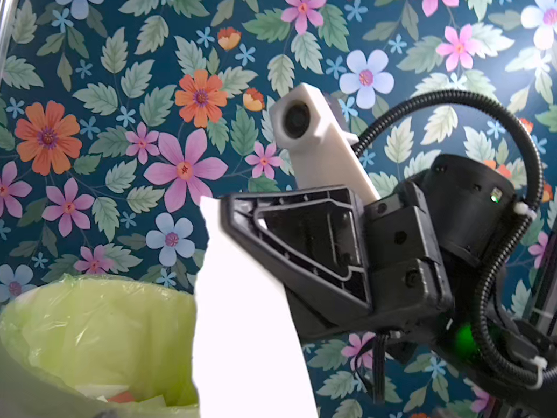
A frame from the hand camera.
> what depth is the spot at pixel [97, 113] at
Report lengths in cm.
Around 64.2 cm.
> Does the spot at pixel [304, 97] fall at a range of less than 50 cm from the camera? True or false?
true
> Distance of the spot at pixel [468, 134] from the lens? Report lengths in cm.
61.1 cm.
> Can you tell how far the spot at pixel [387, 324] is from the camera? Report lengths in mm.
169 mm.
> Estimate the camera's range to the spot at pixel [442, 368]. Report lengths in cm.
Roughly 63.2 cm.
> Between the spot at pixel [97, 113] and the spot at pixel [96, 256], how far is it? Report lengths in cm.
Close to 23.6 cm.
